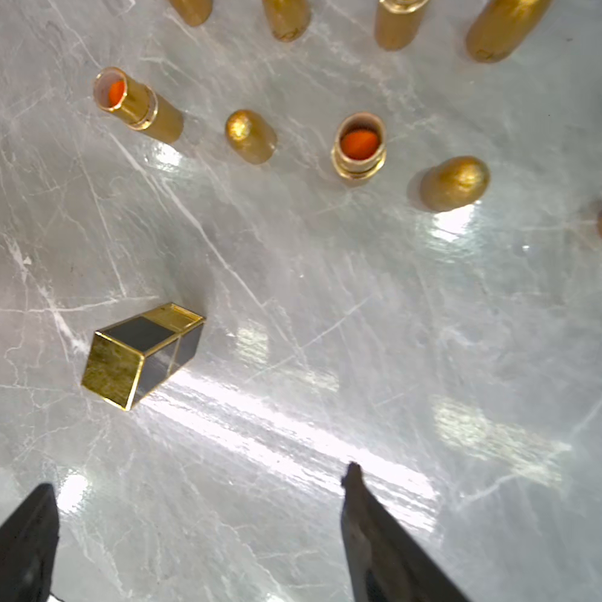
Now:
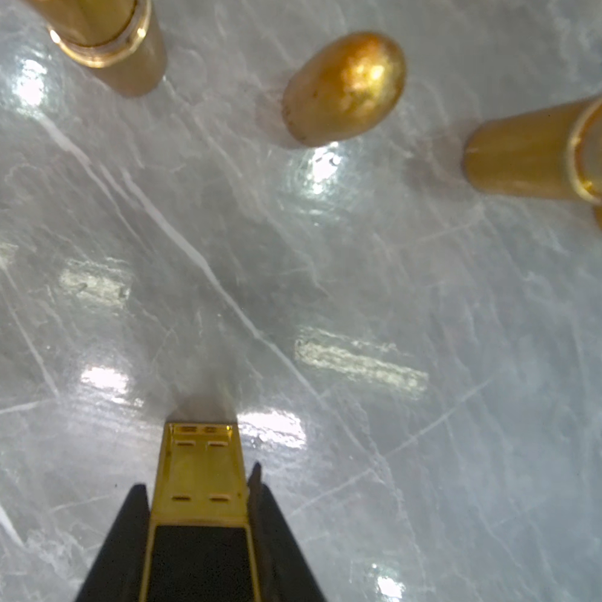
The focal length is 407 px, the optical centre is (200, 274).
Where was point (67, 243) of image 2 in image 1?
[135, 215]
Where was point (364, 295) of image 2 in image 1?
[285, 245]
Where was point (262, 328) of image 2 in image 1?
[229, 263]
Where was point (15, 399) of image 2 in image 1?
[105, 298]
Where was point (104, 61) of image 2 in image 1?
[141, 128]
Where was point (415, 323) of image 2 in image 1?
[315, 263]
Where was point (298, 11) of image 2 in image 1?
[246, 98]
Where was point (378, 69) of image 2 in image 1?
[242, 124]
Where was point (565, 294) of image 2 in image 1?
[409, 247]
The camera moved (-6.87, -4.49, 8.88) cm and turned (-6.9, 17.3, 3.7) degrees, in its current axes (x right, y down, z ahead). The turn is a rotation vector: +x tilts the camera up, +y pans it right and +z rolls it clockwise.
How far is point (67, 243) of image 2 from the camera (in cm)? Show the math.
Match in image 1: (135, 215)
Lens distortion: small
With the camera's turn undone = (135, 215) rotated by (6.9, -17.3, -3.7) degrees = (-12, 164)
Parallax in x = -12 - 67 = -79 px
Pixels from centre = -12 - 200 = -212 px
Depth = (focal length * move right - pixels from centre * move ahead) / parallax = (407 * (-6.87) - (-212) * 8.88) / (-79) = (-2796.09 - (-1882.56)) / (-79) = -913.53 / (-79) = 11.6 cm
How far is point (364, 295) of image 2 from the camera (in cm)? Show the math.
Match in image 1: (285, 245)
Lens distortion: small
With the camera's turn undone = (285, 245) rotated by (6.9, -17.3, -3.7) degrees = (157, 194)
Parallax in x = 157 - 364 = -207 px
Pixels from centre = 157 - 200 = -43 px
Depth = (focal length * move right - pixels from centre * move ahead) / parallax = (407 * (-6.87) - (-43) * 8.88) / (-207) = (-2796.09 - (-381.84)) / (-207) = -2414.25 / (-207) = 11.7 cm
